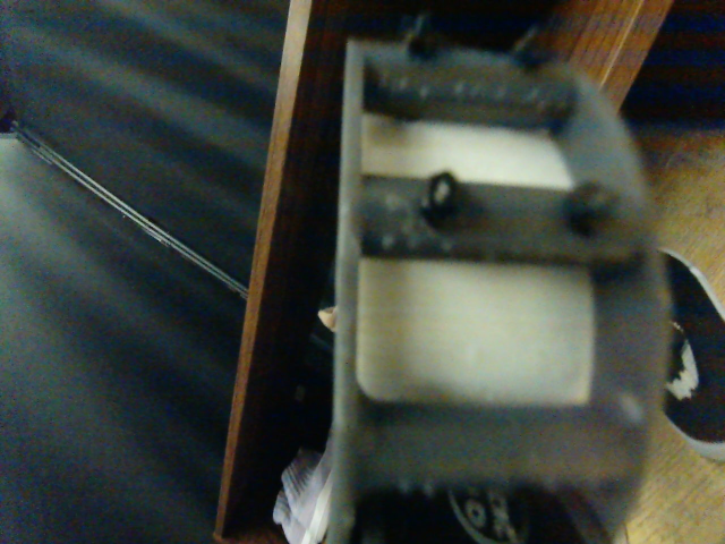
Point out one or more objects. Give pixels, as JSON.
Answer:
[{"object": "brown wooden shoe rack", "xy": [278, 261]}]

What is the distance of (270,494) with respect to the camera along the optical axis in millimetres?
305

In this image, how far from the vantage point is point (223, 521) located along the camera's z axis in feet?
0.967

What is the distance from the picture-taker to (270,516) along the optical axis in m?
0.294
